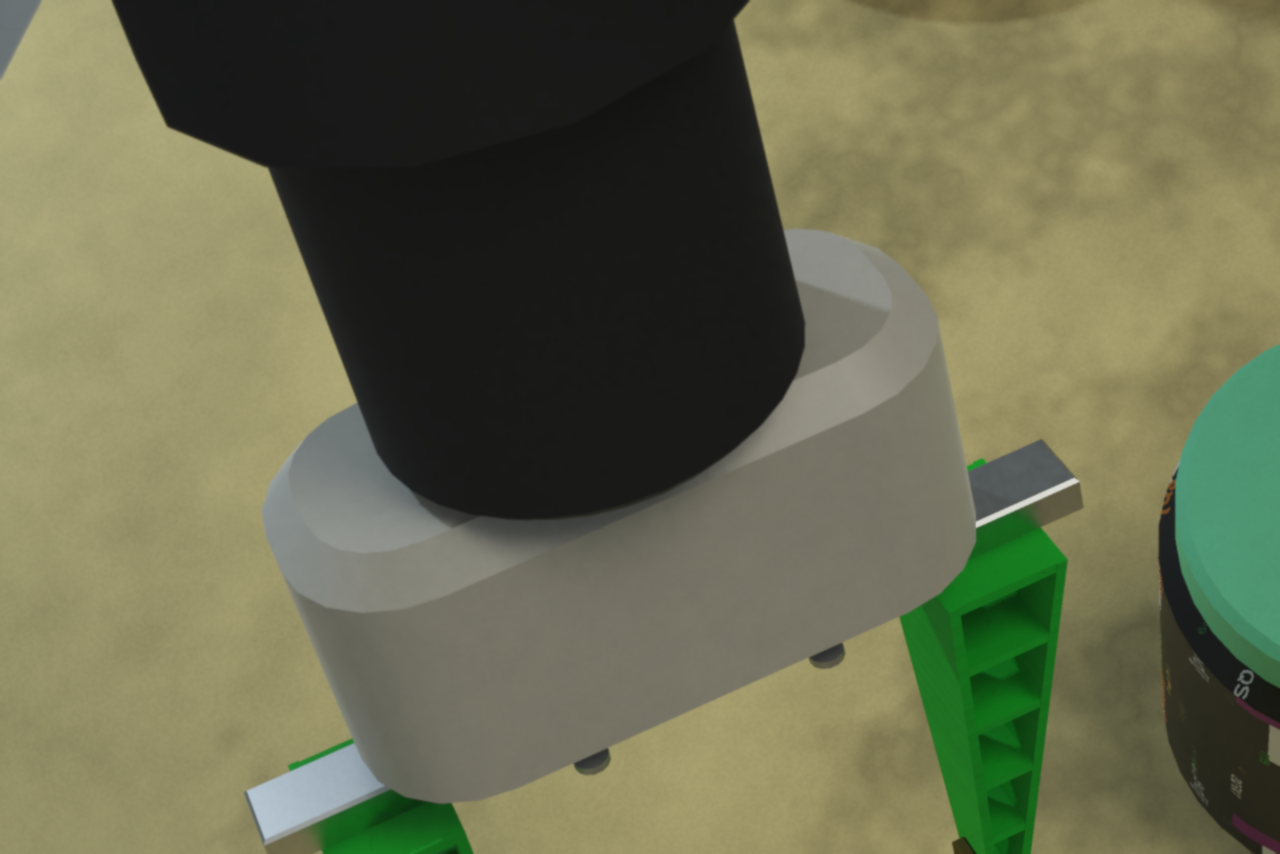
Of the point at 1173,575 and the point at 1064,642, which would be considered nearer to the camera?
the point at 1173,575

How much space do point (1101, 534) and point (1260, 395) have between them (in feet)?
0.348

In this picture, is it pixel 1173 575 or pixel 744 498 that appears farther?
pixel 1173 575

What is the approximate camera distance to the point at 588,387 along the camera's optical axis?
0.966 ft

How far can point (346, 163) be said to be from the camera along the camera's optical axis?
0.871 feet

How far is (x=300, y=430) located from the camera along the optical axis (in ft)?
2.105

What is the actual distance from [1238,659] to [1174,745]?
75 mm

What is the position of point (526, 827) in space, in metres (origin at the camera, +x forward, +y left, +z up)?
(0.580, 0.025, -0.088)

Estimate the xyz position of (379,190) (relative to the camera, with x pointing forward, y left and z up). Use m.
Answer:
(0.279, 0.028, 0.025)

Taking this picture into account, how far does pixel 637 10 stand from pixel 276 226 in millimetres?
423

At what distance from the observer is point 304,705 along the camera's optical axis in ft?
1.984

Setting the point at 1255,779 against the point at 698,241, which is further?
the point at 1255,779

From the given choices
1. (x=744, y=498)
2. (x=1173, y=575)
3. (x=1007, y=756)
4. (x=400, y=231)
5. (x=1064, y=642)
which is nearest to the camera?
(x=400, y=231)

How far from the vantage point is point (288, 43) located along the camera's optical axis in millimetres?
257

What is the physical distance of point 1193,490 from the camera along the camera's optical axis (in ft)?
1.579

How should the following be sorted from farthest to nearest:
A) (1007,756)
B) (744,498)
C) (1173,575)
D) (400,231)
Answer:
(1173,575), (1007,756), (744,498), (400,231)

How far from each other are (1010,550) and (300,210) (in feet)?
0.396

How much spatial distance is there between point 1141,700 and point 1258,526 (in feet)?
0.333

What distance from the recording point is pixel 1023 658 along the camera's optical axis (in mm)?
380

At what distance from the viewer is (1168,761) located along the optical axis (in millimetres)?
560

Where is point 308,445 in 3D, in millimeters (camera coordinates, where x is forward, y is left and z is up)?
(332, 42, -2)

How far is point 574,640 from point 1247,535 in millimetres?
191

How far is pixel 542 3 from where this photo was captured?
25.4 cm
